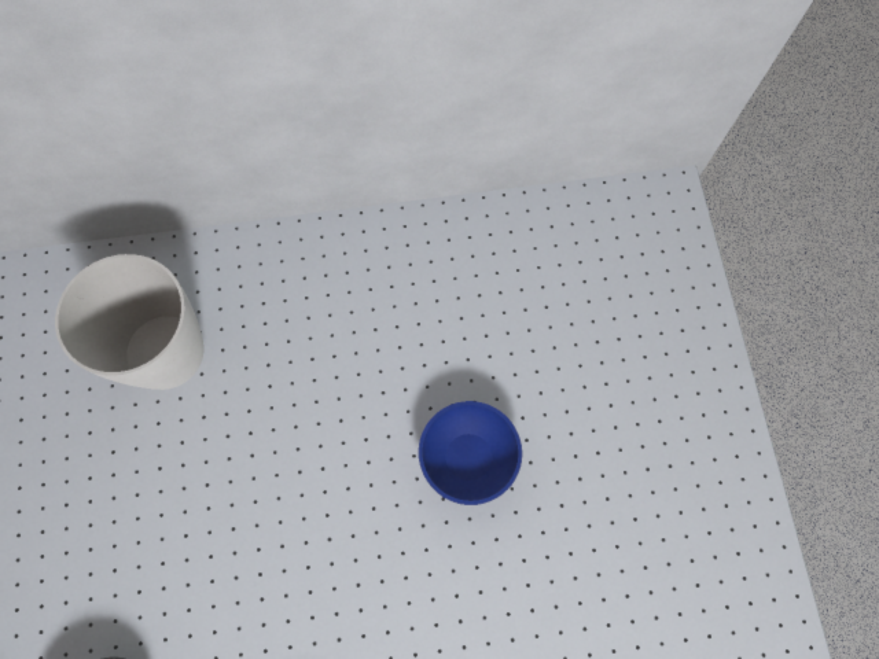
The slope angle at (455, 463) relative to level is 1 deg.
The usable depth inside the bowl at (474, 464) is 1 inch.
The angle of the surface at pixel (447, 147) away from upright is 0 deg.
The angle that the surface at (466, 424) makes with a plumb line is 52 deg.
